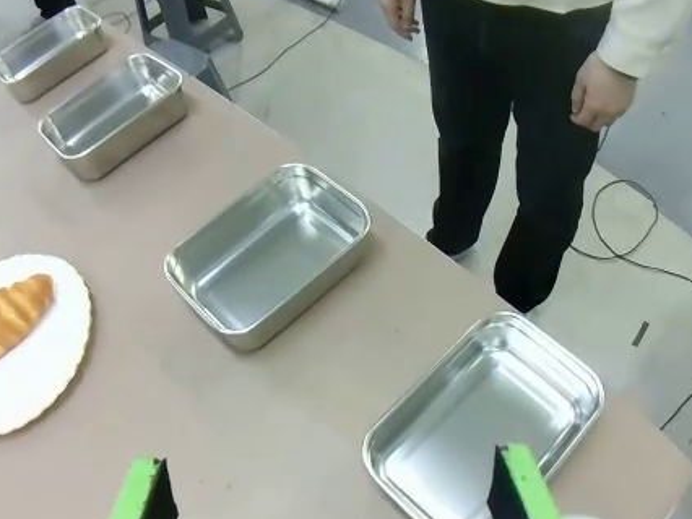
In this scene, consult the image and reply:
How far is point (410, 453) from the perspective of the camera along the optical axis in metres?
0.48

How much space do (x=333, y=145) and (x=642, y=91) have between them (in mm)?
1212

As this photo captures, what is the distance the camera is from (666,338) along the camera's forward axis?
1.45m

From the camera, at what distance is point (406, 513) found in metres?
0.45

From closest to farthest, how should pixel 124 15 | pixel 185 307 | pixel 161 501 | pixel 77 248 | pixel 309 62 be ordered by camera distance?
pixel 161 501 → pixel 185 307 → pixel 77 248 → pixel 309 62 → pixel 124 15

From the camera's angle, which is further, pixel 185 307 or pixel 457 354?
pixel 185 307

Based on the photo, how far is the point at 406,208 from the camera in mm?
1836

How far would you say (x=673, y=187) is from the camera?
173.4cm

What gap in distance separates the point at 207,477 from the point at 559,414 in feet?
1.04

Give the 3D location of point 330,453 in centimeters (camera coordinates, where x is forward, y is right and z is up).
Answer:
(48.3, -1.2, -16.6)

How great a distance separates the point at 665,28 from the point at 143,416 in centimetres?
75.5

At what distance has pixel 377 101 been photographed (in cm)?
212.2

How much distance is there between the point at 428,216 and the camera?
1.81 metres

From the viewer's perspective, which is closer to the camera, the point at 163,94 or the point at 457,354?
the point at 457,354

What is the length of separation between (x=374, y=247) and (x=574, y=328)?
1088 millimetres

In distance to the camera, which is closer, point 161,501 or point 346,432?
point 161,501

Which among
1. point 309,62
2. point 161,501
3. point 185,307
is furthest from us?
point 309,62

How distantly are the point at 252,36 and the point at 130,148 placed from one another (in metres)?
1.97

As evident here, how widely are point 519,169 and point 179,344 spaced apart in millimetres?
821

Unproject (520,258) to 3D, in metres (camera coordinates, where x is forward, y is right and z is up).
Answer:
(1.338, 0.411, 0.006)

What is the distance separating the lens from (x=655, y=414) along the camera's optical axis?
52.63 inches

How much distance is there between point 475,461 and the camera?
46.9 cm

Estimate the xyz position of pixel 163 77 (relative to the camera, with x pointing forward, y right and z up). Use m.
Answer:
(0.744, -0.243, 0.252)
